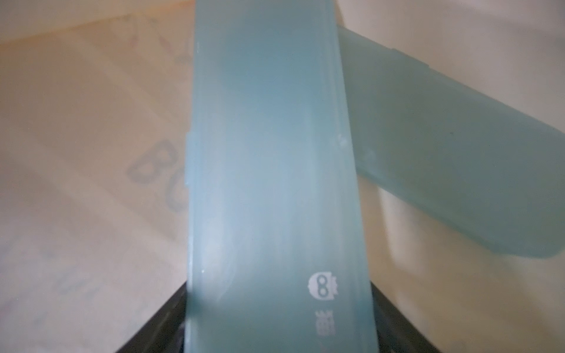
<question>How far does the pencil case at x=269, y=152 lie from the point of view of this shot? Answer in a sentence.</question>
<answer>The estimated depth of the pencil case at x=269, y=152 from the camera is 9.3 cm.</answer>
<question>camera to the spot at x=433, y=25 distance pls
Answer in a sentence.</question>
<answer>The spot at x=433, y=25 appears at a camera distance of 14.8 cm.</answer>
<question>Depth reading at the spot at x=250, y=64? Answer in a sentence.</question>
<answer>In camera coordinates, the spot at x=250, y=64 has a depth of 10.4 cm.</answer>
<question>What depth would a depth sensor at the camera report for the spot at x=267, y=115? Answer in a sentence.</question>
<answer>From where the picture was taken, the spot at x=267, y=115 is about 9.7 cm away.</answer>
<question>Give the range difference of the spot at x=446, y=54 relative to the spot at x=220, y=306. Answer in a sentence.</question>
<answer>From the viewpoint, the spot at x=446, y=54 is farther than the spot at x=220, y=306 by approximately 6.7 cm.</answer>
